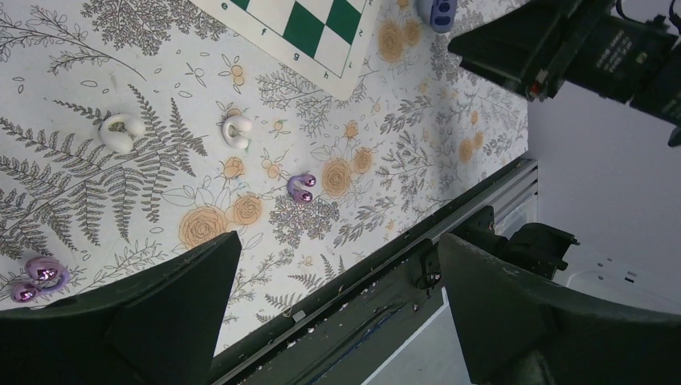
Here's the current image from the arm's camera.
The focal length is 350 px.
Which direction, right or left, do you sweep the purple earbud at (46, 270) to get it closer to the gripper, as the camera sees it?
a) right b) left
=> a
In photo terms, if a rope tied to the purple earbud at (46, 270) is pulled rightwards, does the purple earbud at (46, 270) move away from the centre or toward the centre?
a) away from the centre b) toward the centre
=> b
